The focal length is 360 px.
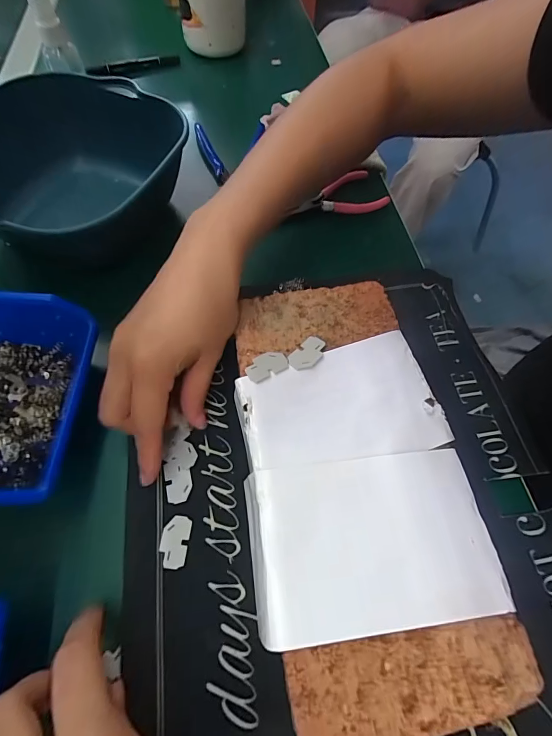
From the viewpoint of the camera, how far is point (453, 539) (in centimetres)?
19.4

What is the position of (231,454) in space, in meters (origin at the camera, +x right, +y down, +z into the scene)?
(-0.030, 0.055, 0.247)

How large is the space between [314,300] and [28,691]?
0.782 ft

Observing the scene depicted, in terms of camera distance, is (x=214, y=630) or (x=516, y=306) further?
(x=516, y=306)

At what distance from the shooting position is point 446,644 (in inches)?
6.96

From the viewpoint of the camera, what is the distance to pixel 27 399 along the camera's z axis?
9.36 inches

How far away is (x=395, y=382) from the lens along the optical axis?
22.4 cm

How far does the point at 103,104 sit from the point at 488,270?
1.42m

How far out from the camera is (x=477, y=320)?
132.2 cm

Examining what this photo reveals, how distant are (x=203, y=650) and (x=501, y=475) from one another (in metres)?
0.21

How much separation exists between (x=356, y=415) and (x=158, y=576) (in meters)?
0.14

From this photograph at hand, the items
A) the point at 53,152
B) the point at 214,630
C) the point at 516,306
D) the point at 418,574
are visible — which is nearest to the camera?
the point at 418,574

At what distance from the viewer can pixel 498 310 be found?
1324 millimetres

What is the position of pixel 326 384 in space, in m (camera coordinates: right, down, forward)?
(0.030, 0.008, 0.220)

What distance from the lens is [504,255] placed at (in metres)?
1.33

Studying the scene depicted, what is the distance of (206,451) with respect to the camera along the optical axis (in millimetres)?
246

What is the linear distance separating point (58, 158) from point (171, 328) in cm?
25.5

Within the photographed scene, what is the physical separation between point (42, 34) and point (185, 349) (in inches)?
14.23

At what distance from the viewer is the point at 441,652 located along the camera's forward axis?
0.18 meters

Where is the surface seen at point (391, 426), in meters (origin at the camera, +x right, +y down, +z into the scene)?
(0.066, 0.031, 0.212)

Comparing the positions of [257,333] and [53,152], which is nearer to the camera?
[257,333]

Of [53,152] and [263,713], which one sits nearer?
[263,713]

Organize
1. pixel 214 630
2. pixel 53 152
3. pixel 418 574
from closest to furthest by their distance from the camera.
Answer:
1. pixel 418 574
2. pixel 214 630
3. pixel 53 152
